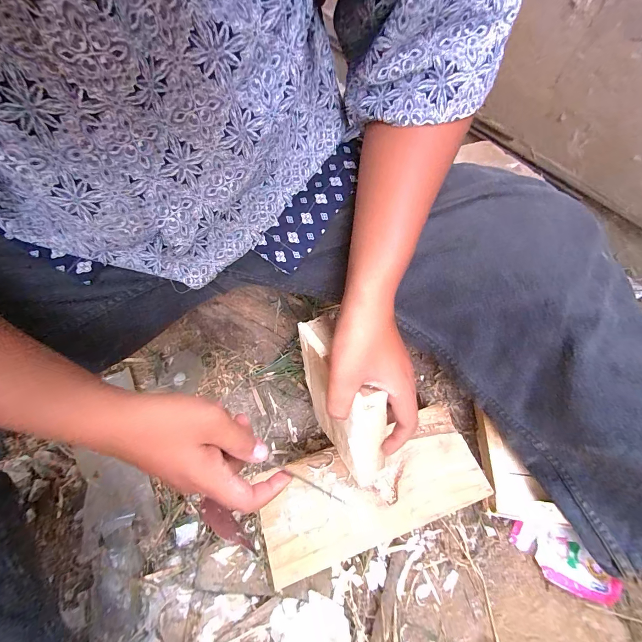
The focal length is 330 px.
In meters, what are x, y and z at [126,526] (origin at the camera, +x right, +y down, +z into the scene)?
(-0.243, 0.257, 0.418)

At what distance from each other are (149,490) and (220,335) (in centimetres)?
23.6

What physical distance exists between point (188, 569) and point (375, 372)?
368 mm

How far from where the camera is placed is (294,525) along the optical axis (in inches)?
15.00

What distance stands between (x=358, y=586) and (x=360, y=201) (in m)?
0.447

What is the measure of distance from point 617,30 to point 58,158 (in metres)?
0.631

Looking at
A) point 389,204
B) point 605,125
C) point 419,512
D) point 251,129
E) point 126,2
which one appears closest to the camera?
point 126,2

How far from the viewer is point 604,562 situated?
360mm

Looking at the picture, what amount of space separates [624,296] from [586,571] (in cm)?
31.9

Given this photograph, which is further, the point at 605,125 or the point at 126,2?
the point at 605,125

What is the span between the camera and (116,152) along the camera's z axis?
215 mm

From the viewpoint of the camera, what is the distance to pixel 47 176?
20.4 cm

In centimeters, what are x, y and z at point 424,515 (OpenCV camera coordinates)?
(11.8, 22.2, 38.1)

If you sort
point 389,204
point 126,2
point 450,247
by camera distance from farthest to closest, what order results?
point 450,247 → point 389,204 → point 126,2

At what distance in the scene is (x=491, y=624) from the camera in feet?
1.206

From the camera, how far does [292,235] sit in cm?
33.9

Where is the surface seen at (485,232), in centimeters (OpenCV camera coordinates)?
(15.4, -8.3, 31.3)

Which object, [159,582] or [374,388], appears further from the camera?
[159,582]

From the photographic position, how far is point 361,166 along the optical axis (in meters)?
0.306

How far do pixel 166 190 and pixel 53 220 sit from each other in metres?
0.111

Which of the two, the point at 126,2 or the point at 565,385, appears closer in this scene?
the point at 126,2

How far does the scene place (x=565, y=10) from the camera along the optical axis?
459 millimetres

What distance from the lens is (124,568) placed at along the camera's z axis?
392mm
